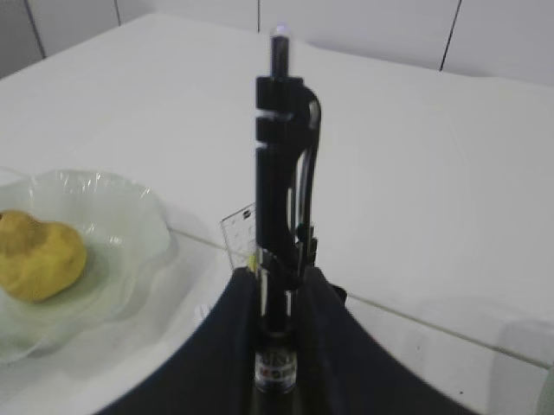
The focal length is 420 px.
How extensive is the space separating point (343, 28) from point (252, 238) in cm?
70.2

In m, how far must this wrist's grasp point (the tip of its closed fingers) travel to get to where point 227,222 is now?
0.148

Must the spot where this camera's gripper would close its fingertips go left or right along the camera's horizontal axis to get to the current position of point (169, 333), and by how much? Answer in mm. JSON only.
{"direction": "left", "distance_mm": 96}

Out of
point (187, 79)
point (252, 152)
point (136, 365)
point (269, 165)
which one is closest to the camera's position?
point (269, 165)

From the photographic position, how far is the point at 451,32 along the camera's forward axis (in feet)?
2.550

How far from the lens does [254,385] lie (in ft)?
0.366

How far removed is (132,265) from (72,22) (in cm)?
108.4

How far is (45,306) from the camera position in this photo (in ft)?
1.296

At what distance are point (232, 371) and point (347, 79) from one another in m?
0.762

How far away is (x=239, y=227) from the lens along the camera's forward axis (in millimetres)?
273

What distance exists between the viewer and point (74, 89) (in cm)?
74.8

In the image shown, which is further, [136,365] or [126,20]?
[126,20]

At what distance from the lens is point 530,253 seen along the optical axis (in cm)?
45.4

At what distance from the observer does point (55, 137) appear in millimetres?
630

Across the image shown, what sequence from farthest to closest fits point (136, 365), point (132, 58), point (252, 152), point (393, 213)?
point (132, 58), point (252, 152), point (393, 213), point (136, 365)

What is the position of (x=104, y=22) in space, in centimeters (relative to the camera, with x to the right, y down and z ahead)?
(-48.1, -46.5, 118.2)

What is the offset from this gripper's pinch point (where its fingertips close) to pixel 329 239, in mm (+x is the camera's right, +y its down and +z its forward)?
(57, 28, 349)

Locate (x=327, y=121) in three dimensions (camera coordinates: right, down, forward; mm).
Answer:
(77, -110, 667)

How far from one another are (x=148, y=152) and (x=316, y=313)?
550 millimetres

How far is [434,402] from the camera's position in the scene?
0.061 metres

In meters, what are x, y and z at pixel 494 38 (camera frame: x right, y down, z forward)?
(0.379, -0.268, 0.751)

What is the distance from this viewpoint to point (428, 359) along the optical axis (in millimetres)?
361

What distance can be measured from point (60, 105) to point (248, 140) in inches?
13.06

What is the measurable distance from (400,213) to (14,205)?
1.393 ft

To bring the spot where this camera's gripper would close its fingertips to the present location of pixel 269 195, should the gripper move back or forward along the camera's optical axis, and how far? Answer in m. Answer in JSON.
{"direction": "back", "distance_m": 0.020}

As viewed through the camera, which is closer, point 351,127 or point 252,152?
point 252,152
